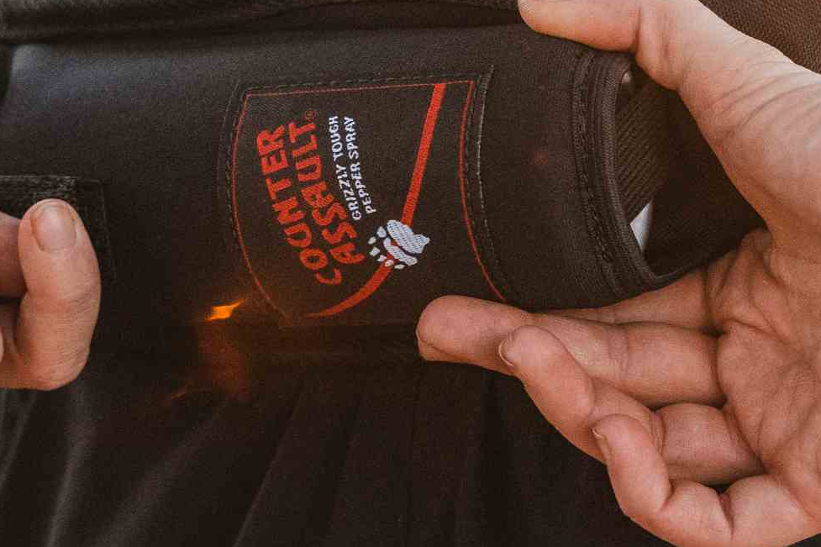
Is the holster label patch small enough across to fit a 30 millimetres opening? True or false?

false

